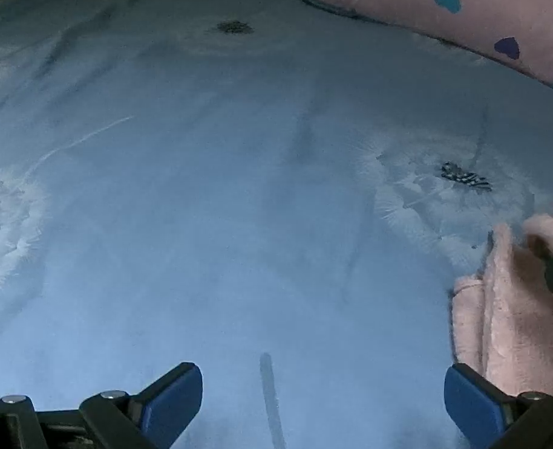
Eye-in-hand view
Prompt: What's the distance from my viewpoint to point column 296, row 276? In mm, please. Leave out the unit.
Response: 276

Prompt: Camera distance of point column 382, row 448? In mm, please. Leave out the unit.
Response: 196

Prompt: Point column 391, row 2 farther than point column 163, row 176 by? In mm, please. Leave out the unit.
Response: 304

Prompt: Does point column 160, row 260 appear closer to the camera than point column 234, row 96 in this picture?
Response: yes

